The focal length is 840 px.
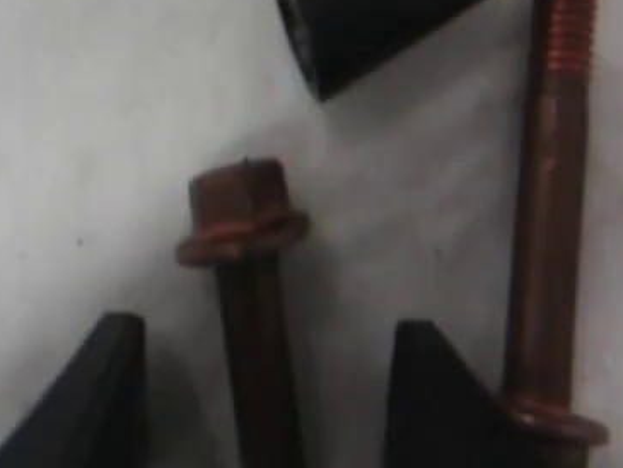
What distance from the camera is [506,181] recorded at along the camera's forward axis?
11.5 centimetres

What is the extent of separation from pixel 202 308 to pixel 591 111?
0.191 feet

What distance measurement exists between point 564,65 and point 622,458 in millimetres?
52

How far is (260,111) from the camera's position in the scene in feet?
0.358

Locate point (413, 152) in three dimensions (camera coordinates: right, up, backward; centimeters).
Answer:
(1.4, 1.1, -11.2)

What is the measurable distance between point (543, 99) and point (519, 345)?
0.031 meters

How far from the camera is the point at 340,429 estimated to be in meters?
0.117

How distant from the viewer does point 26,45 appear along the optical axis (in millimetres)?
106

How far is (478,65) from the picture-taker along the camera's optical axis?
0.368 feet

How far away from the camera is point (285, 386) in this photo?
0.352 feet

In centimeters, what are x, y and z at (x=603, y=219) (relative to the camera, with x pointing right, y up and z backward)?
(3.9, 0.2, -11.6)

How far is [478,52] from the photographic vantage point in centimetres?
11.2

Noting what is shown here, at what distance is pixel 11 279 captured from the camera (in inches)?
4.30

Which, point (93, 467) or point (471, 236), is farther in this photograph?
point (471, 236)

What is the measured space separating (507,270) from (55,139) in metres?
0.062

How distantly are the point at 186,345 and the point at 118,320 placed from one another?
0.044 feet

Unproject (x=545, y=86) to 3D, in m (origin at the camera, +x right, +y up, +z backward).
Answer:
(0.030, 0.019, -0.108)

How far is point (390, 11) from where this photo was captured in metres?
0.095
